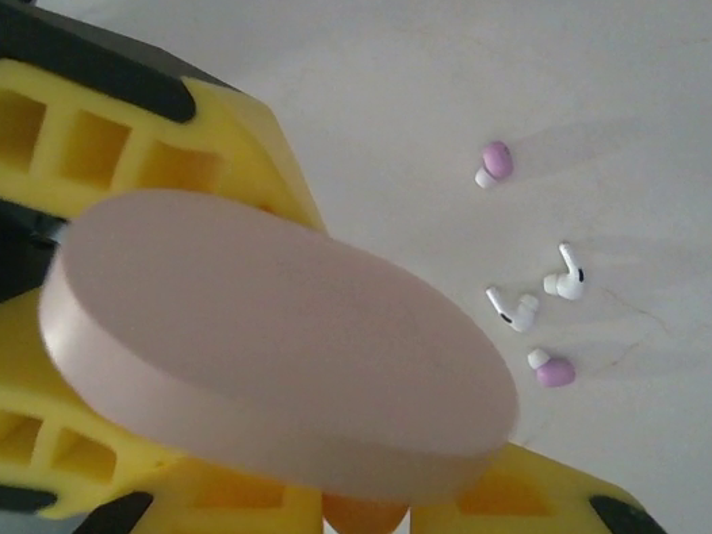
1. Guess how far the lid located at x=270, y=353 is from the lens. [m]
0.052 meters
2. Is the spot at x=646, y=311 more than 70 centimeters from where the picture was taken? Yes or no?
no
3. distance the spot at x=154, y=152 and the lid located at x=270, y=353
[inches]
1.6 inches
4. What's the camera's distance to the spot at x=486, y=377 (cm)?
6.9 centimeters
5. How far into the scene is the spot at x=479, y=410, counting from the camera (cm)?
6.3 centimeters
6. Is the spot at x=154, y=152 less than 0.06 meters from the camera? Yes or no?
no
